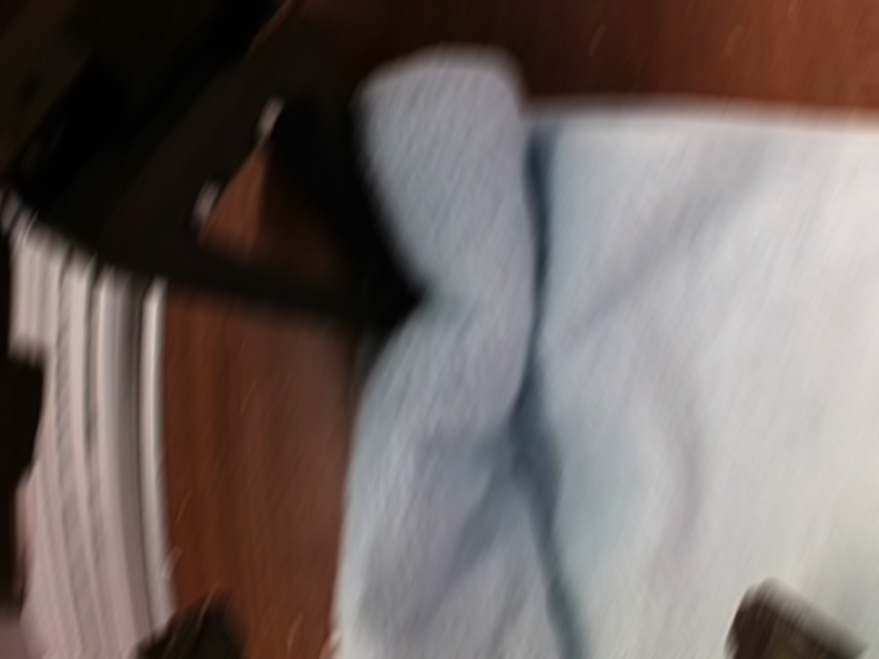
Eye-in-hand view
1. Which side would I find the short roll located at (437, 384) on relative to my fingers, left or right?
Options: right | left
left
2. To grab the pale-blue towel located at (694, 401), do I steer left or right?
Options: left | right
right
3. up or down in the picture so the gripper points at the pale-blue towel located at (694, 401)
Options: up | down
up
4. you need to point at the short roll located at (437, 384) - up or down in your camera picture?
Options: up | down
up
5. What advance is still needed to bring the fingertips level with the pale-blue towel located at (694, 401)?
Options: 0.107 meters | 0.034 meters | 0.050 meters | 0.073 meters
0.050 meters
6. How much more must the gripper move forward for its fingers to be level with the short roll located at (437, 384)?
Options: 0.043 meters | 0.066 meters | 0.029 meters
0.043 meters
